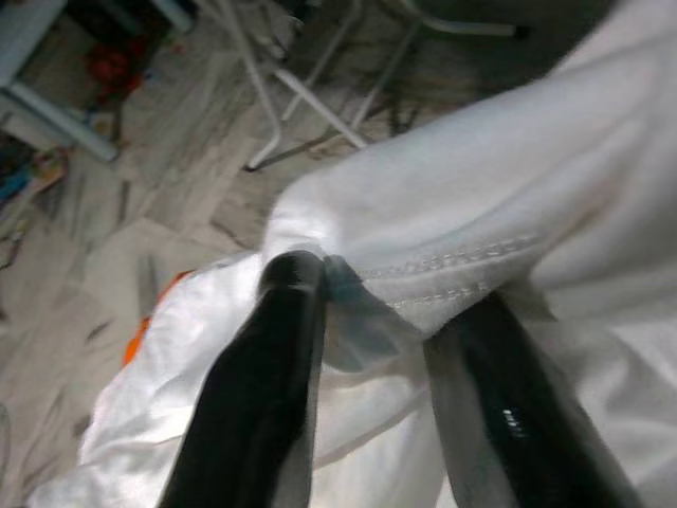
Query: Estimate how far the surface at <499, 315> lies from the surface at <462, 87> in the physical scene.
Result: 105.7 cm
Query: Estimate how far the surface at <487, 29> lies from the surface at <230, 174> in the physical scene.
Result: 77.3 cm
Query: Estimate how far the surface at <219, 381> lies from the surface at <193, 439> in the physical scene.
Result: 0.8 cm
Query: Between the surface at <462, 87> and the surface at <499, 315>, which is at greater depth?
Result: The surface at <462, 87>
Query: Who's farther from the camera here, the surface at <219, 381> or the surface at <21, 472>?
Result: The surface at <21, 472>
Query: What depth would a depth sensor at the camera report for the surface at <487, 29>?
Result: 99.6 cm
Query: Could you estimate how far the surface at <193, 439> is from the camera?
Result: 5.7 cm
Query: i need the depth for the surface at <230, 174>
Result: 124.4 cm
